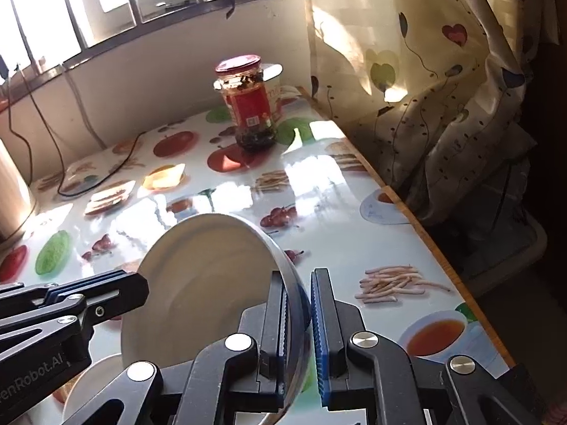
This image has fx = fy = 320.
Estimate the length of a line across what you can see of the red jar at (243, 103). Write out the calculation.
True span ≈ 5.7 cm
Endpoints: (228, 107), (268, 99)
Apparent span = √((268 - 228)² + (107 - 99)²) = 41 px
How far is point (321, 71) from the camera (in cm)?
57.1
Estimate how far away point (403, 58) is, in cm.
46.7
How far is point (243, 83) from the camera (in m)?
0.400
